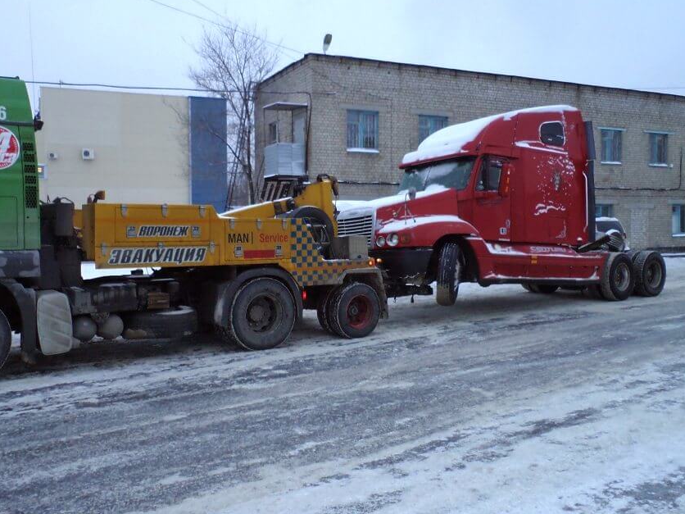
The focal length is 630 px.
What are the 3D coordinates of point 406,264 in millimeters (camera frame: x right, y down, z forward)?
(968, 110, 9676)

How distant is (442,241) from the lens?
10146mm

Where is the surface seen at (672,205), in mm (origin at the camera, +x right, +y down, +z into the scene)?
(15950, -2505, 30666)

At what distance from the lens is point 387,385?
634 cm

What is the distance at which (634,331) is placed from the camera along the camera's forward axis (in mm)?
9212

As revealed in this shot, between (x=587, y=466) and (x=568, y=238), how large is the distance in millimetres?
8527

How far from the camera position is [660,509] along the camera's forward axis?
11.9 ft

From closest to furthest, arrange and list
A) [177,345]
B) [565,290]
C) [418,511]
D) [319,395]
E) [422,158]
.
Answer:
[418,511]
[319,395]
[177,345]
[422,158]
[565,290]

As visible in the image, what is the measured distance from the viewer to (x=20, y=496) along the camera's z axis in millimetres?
3876

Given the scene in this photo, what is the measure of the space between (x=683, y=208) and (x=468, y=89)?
14.1 metres

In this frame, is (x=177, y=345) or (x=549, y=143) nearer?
(x=177, y=345)

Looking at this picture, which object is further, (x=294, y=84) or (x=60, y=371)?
(x=294, y=84)

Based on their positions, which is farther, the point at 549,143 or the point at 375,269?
the point at 549,143

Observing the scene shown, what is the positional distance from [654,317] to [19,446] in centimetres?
945

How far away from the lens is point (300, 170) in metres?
22.7

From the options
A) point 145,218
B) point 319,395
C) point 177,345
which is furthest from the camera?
point 177,345

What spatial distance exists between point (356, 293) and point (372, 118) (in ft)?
51.1

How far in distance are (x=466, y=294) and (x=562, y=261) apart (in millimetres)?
2683

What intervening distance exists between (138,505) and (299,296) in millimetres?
4827

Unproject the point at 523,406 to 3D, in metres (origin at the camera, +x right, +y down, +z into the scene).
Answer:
(1.59, 1.31, 5.62)

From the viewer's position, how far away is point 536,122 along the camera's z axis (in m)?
11.6

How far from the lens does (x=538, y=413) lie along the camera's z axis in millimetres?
5395

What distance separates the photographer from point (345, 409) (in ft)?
18.3
